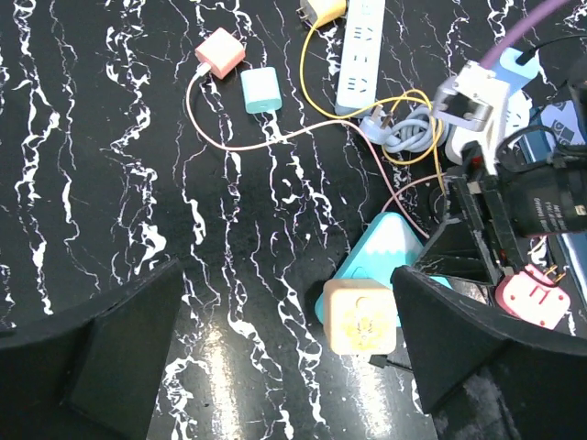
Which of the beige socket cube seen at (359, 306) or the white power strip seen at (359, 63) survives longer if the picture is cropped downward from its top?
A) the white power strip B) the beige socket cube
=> B
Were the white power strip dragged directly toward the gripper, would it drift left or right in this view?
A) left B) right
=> A
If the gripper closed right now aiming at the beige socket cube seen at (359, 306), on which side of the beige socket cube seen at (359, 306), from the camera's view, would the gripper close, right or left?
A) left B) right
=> A
